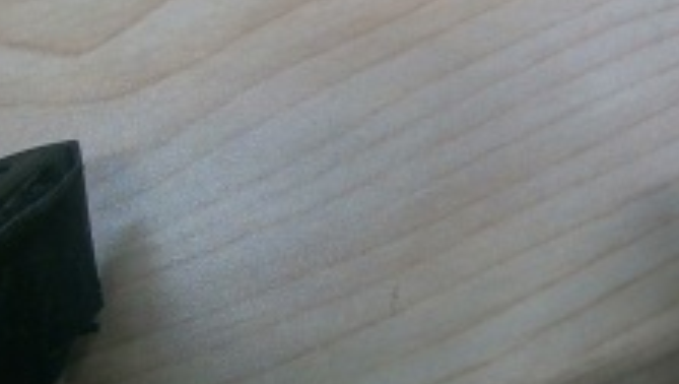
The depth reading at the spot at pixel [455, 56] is 11.1 centimetres.
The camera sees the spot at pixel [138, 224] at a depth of 10.6 centimetres.
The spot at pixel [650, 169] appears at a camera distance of 10.7 centimetres.
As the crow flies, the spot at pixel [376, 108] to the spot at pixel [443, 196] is 1.8 centimetres.
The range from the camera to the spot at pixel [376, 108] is 10.8 centimetres.
